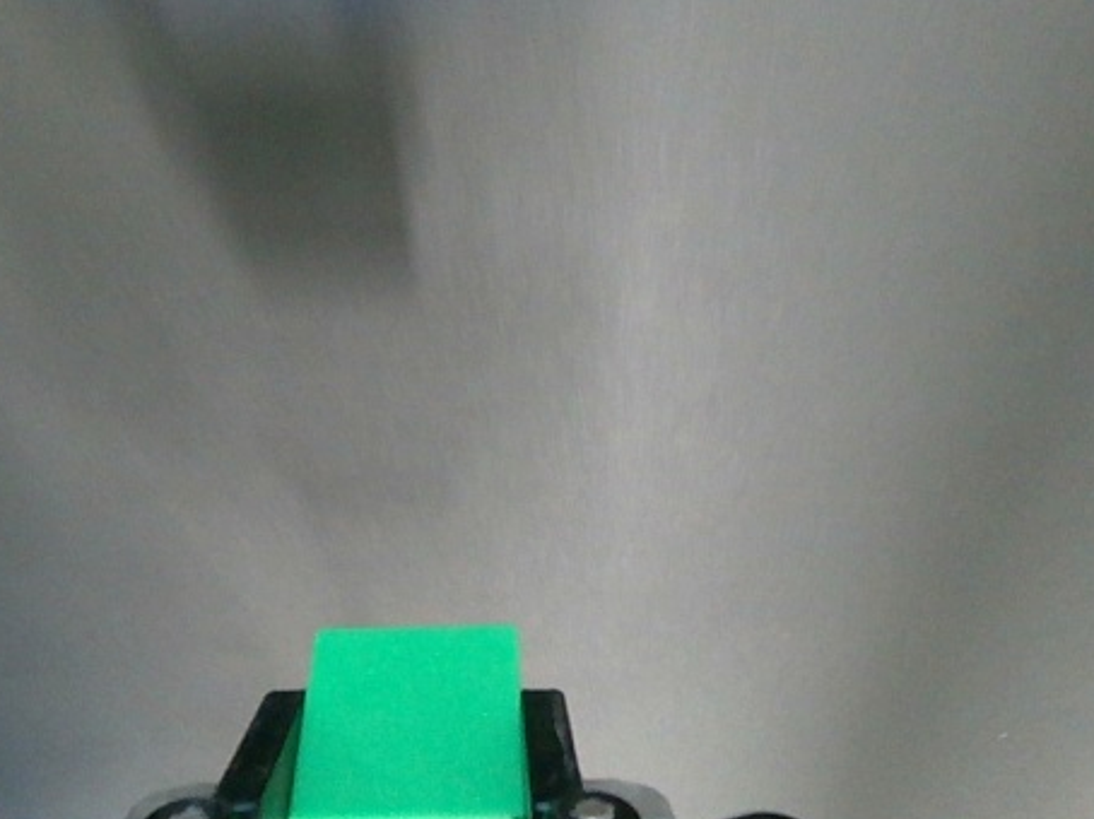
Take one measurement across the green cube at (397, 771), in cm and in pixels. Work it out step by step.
True size ≈ 3.3 cm
Endpoints: (296, 773), (523, 769)
Apparent size = √((523 − 296)² + (773 − 769)²) = 227 px
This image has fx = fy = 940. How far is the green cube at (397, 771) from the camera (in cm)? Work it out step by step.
Distance = focal length × true size ÷ apparent size = 940 × 3.3 ÷ 227 = 13.7 cm
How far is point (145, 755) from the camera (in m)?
0.348
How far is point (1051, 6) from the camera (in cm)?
17.5
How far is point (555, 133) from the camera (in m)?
0.192
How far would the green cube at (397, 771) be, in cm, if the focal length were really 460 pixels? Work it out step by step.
Distance = focal length × true size ÷ apparent size = 460 × 3.3 ÷ 227 = 6.7 cm
